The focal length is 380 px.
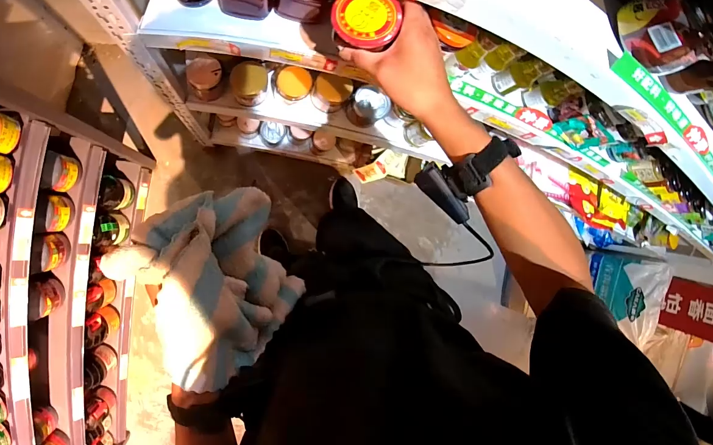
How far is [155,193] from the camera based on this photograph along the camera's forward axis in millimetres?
1216

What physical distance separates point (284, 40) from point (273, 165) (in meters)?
0.85

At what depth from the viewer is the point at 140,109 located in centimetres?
122.7

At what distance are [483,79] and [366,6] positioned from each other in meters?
0.28

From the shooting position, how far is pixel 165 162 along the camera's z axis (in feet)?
4.05

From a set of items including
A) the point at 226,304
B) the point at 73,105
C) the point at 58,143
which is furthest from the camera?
the point at 73,105

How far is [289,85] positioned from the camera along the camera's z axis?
2.453 ft

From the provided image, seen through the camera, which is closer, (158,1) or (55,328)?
(158,1)

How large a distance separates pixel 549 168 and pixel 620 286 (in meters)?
0.88

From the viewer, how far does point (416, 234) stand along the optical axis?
1.52 m

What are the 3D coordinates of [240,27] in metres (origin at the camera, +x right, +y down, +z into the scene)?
(-0.146, -0.280, 0.459)

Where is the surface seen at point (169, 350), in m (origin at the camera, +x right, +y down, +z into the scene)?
(-0.165, 0.114, 0.291)

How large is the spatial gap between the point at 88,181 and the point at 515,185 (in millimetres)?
874

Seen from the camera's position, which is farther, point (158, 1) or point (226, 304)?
point (158, 1)

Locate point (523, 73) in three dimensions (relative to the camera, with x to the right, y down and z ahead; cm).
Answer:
(25.6, -22.4, 49.0)

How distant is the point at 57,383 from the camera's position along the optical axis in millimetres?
692

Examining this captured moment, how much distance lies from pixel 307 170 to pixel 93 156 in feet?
2.44

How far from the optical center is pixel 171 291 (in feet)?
0.95

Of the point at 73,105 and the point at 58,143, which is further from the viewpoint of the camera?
the point at 73,105

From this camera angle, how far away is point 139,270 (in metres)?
0.30

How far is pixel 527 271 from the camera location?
345 mm

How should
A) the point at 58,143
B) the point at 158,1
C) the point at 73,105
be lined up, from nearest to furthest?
the point at 158,1 < the point at 58,143 < the point at 73,105

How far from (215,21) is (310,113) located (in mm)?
396
